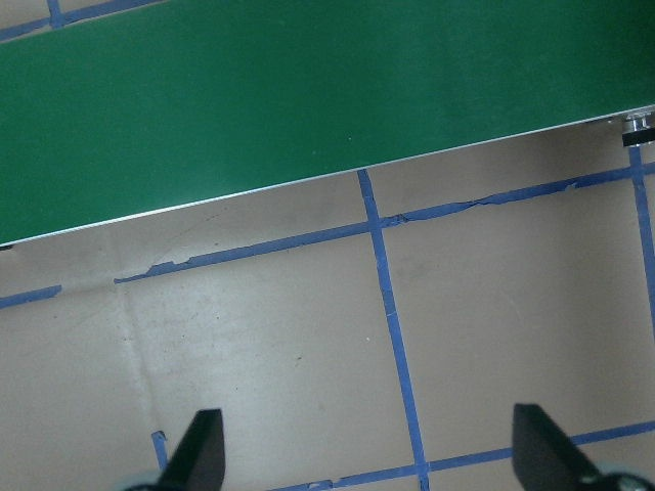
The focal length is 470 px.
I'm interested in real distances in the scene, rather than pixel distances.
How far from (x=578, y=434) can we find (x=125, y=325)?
0.452m

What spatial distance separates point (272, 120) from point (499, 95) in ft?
0.558

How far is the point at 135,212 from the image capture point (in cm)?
36.8

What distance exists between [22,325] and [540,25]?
52.8cm

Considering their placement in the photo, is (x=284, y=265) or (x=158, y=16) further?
(x=284, y=265)

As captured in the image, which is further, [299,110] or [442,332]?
[442,332]

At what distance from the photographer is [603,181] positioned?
1.411 feet

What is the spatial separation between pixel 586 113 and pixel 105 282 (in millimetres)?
439

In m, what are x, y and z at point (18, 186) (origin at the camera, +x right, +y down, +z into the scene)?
(-0.246, -0.046, 0.371)

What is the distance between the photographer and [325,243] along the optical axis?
17.46 inches

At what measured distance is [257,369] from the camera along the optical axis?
1.507 feet

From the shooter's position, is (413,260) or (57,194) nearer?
(57,194)

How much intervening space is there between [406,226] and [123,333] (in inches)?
11.48

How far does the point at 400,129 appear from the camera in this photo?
0.354 meters

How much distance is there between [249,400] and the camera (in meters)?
0.463

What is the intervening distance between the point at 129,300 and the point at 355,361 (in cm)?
22.5

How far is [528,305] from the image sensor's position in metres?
0.445

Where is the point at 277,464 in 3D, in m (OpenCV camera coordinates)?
(-0.053, 0.219, 0.470)

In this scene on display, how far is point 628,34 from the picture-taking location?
1.128ft

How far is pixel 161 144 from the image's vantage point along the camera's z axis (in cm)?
36.3

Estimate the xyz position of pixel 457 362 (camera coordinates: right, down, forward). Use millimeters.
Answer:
(121, 113, 453)
